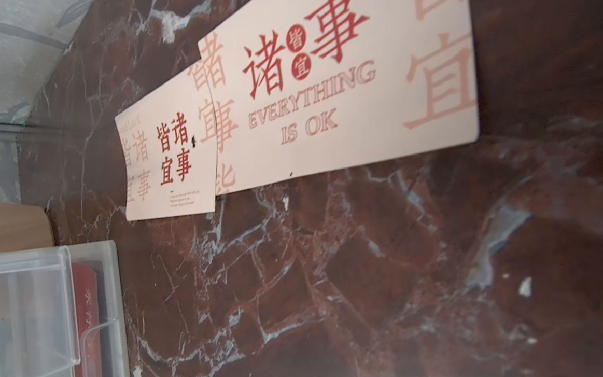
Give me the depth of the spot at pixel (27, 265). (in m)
0.215 metres

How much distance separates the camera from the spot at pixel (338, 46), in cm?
16.5 centimetres

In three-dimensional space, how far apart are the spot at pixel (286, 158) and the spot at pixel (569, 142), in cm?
10.6 centimetres

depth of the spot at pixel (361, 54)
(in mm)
158 millimetres

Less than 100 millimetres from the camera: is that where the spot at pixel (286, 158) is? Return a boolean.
false

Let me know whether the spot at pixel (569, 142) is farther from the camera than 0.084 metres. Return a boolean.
true

